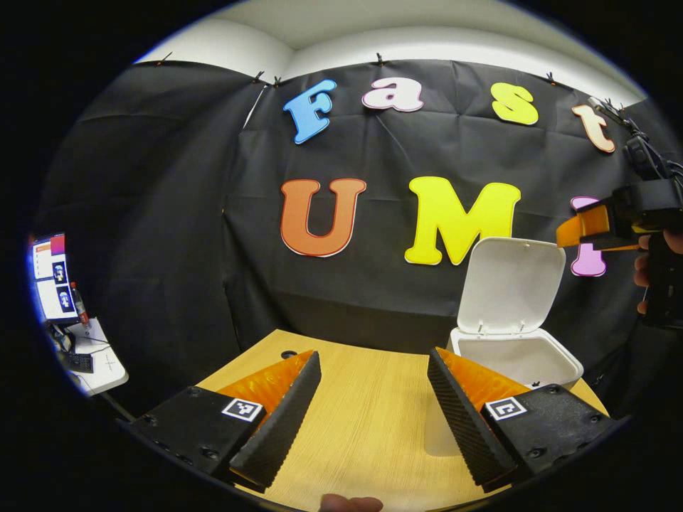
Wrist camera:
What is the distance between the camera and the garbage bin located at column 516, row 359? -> Approximately 290 mm.
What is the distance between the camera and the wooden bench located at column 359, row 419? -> Approximately 402 mm.
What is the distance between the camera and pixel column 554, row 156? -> Approximately 428 mm.
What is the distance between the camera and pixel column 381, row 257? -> Approximately 684 mm.
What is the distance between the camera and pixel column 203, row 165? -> Approximately 713 mm.
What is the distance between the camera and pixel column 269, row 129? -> Approximately 735 mm.
